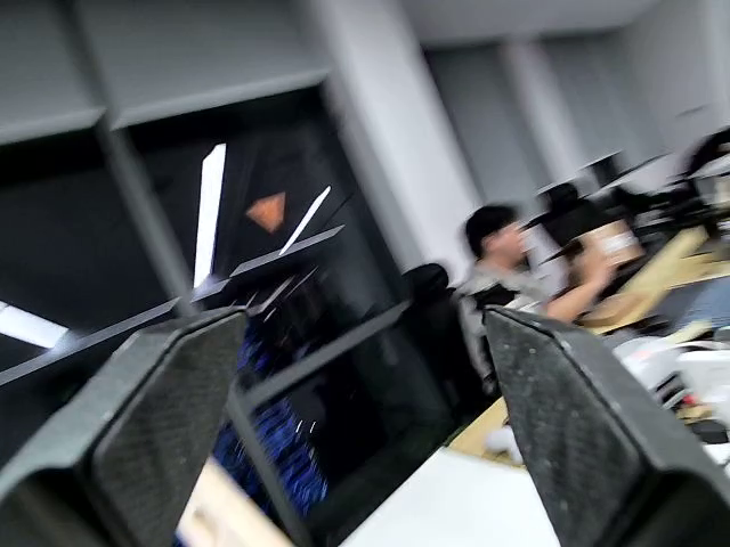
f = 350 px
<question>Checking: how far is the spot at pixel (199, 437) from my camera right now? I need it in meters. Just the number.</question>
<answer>0.076</answer>
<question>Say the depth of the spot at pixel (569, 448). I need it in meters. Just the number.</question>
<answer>0.063</answer>
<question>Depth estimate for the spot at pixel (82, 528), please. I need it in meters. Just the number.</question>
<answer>0.050</answer>
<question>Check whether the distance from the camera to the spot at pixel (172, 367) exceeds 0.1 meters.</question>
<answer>No</answer>
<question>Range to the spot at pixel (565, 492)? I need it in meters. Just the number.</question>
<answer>0.064</answer>
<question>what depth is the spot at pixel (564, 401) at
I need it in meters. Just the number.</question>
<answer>0.065</answer>
